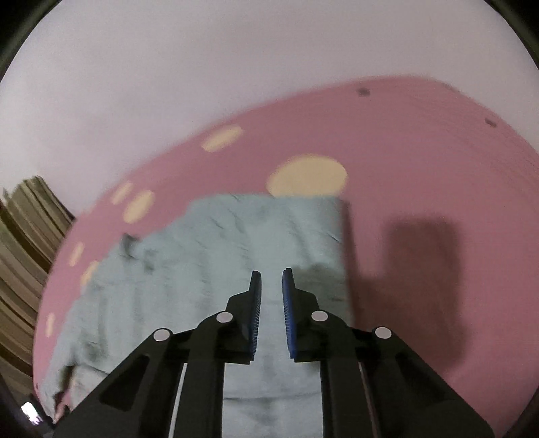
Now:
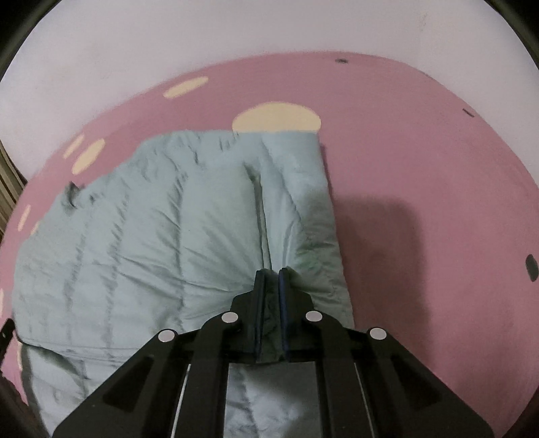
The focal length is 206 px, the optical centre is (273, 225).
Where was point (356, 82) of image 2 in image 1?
[377, 116]
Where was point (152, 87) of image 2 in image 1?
[190, 136]
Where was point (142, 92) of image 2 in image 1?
[182, 142]
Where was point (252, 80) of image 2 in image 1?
[281, 129]
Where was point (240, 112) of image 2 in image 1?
[274, 170]
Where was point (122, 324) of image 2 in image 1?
hidden
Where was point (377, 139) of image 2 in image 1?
[397, 185]
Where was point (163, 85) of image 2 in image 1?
[200, 134]
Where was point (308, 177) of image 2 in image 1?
[330, 241]
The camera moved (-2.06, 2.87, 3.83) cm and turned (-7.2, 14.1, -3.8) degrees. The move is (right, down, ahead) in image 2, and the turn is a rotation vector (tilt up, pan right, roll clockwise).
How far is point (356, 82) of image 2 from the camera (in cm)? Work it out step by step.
Match in image 1: (377, 116)
Lens distortion: too large to triangulate
Estimated depth ≈ 29.2 cm
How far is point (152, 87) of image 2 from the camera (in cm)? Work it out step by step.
Match in image 1: (190, 136)
Lens distortion: too large to triangulate
Estimated depth ≈ 41.5 cm
